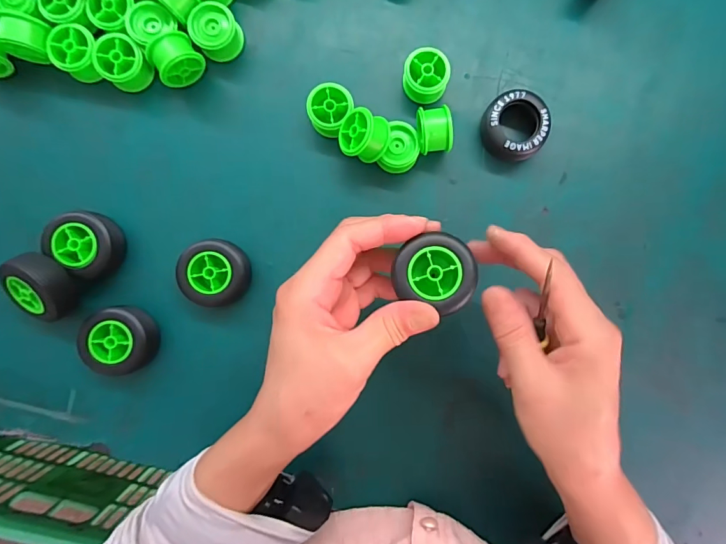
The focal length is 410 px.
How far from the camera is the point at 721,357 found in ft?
1.05

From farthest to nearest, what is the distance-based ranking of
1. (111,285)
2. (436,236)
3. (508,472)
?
(111,285)
(508,472)
(436,236)

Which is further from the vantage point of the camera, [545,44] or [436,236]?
[545,44]

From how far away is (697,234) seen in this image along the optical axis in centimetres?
31.8

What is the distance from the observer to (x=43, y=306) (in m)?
0.30

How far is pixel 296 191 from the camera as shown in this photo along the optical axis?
327 millimetres

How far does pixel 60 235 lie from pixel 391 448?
29.0 cm

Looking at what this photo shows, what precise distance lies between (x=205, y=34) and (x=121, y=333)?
225mm

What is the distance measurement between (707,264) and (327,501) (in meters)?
0.35

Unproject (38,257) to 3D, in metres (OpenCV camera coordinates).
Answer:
(-0.225, -0.011, 0.305)

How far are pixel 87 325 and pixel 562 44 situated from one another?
1.376 ft

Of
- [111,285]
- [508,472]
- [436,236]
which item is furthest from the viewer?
[111,285]

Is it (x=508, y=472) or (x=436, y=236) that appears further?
(x=508, y=472)

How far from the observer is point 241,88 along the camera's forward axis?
329 mm

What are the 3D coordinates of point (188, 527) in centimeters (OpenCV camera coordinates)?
(-9.8, 14.5, 24.1)

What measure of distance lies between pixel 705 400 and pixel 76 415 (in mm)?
501

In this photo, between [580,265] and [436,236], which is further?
[580,265]

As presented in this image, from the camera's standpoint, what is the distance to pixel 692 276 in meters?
0.32

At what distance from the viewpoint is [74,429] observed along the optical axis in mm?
329

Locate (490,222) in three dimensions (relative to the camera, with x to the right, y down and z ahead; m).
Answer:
(0.104, -0.040, 0.323)

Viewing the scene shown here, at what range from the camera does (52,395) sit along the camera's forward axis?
33.1 cm

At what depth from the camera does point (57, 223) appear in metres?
0.31

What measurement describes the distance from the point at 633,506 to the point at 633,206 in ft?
0.72
